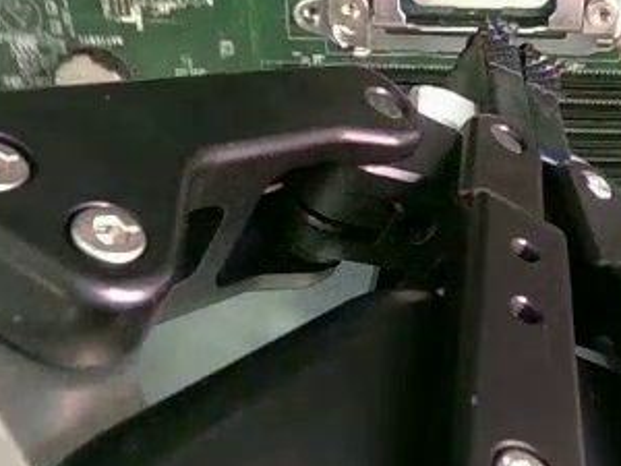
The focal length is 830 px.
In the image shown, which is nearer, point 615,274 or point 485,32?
point 615,274

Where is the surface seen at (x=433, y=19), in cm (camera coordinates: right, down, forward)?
(3.4, -5.9, 22.2)

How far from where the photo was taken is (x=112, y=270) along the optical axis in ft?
0.236

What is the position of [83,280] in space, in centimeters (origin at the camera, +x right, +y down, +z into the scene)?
(-1.8, 0.4, 7.0)

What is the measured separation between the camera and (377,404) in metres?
0.075

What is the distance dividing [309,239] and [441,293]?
26 mm

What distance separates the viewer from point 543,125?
130 millimetres

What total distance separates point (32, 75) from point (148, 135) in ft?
0.616

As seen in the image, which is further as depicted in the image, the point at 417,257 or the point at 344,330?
the point at 417,257

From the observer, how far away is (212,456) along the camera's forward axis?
0.065 m

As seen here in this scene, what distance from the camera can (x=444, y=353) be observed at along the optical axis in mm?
78

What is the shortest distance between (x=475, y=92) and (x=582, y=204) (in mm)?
36

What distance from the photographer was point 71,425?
0.238ft

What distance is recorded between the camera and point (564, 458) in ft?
0.217

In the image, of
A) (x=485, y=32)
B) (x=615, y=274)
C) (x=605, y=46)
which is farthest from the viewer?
(x=605, y=46)

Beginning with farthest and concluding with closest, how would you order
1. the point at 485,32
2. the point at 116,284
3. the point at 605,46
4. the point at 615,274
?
the point at 605,46 → the point at 485,32 → the point at 615,274 → the point at 116,284

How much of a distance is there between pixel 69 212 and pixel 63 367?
0.013m

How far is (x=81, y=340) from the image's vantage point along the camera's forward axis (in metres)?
0.073

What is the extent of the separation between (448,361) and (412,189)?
3.9 centimetres

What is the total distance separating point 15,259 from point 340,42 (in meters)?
0.173

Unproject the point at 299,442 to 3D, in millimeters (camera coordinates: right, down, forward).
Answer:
(-1, 17, 69)

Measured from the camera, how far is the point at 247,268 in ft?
0.350

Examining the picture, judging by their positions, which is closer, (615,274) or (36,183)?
(36,183)
